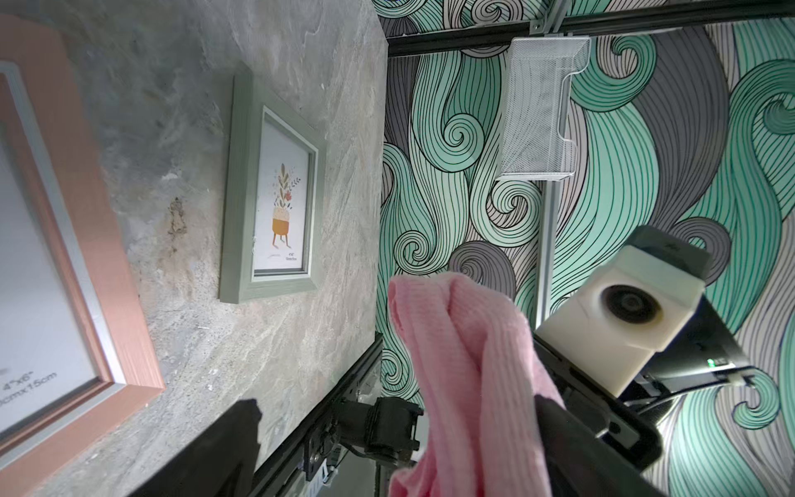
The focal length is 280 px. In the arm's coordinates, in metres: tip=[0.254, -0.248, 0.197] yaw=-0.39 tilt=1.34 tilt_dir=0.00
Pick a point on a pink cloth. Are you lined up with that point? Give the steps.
Pink cloth: pixel (503, 461)
Going straight down, the gripper lands at: (54, 355)
Offset right in the image: about -0.016 m (as if seen from straight overhead; perspective puts the point's pixel right of the landing spot)
Offset up in the image: about 0.002 m
Image right, in the arm's axes = (cos(yaw), sin(yaw)) = (cos(-0.39), sin(-0.39)) = (0.925, -0.380)
Image up, in the arm's axes = (-sin(yaw), cos(yaw)) = (0.380, 0.925)
Move = offset right * image right + offset up * image up = -0.016 * (0.925, -0.380) + 0.002 * (0.380, 0.925) = (-0.014, 0.008) m
Goal = tip + move = (0.254, -0.248) + (-0.014, 0.008) = (0.240, -0.240) m
Length of the move = sqrt((-0.014)^2 + 0.008^2) = 0.016 m
Lined up (within 0.02 m)? 0.016 < 0.02, so yes
